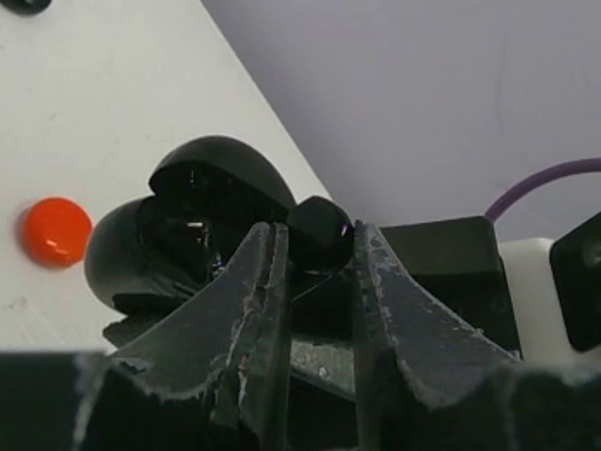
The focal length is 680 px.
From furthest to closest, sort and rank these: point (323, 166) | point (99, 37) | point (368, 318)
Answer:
point (323, 166) → point (99, 37) → point (368, 318)

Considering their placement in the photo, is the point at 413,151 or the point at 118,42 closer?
the point at 118,42

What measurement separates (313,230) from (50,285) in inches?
14.31

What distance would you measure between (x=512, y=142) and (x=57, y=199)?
0.46 m

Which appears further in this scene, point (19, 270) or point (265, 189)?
point (19, 270)

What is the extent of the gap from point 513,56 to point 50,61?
0.44m

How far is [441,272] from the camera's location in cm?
22.0

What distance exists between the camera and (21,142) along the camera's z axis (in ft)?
1.60

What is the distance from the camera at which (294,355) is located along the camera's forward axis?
19.1 cm

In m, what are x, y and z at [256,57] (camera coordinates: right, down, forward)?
(-0.052, -0.198, 0.786)

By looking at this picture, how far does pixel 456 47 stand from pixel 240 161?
581mm

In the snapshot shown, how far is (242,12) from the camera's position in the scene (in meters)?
0.77

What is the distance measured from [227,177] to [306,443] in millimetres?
97

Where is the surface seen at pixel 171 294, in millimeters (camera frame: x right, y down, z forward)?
(-30, 16, 164)

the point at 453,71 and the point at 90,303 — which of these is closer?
the point at 90,303

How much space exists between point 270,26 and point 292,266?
0.67 m

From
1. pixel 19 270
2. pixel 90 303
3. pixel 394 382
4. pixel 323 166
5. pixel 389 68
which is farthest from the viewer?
pixel 323 166

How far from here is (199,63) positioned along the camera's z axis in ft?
2.27

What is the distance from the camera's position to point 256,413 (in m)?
0.08

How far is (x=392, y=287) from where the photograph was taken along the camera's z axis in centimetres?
10.4

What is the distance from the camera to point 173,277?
0.524 feet

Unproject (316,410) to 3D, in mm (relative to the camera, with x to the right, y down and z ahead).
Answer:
(5, 55, 210)

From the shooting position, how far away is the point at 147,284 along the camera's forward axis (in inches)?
6.36
